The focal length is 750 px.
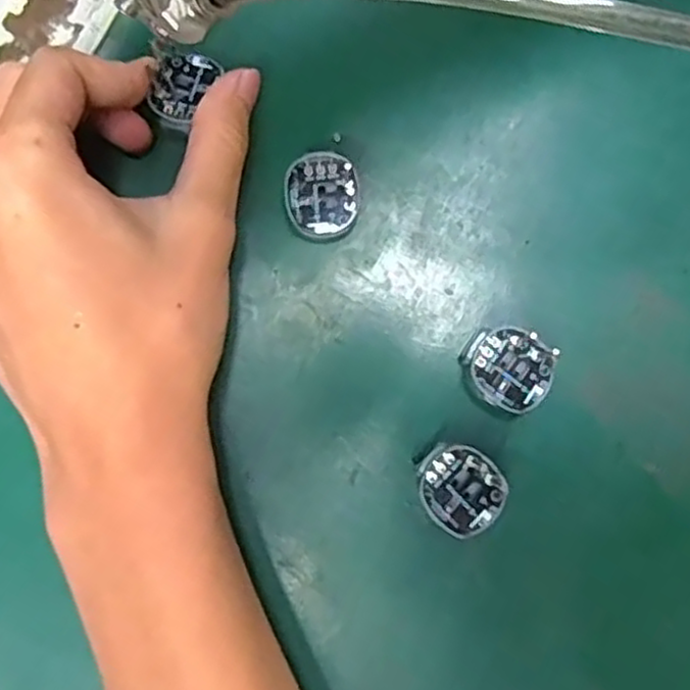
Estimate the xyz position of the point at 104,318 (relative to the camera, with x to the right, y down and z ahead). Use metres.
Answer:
(-0.064, -0.008, 0.199)

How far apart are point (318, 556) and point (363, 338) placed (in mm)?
71

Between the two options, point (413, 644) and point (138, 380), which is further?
point (413, 644)

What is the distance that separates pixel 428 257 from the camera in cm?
25.4

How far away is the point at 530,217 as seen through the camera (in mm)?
256

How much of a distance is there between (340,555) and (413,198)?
0.120 m

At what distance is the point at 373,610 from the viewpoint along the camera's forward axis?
0.811 ft

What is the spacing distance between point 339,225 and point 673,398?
0.410ft

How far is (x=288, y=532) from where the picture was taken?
0.811 feet

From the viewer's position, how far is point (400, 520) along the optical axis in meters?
0.248

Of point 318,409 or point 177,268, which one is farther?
point 318,409

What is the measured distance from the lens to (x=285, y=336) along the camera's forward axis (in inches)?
9.77

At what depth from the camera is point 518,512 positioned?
0.819 ft

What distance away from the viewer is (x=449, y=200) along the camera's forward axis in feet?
0.839

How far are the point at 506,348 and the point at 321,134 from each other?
9.7cm

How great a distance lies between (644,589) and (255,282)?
0.521ft

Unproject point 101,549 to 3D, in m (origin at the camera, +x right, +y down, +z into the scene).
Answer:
(-0.065, 0.054, 0.208)

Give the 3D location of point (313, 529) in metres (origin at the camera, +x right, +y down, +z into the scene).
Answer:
(-0.010, 0.058, 0.248)

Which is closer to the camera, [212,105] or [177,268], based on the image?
[177,268]

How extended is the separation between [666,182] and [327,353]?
5.24 inches

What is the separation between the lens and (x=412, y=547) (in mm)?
248
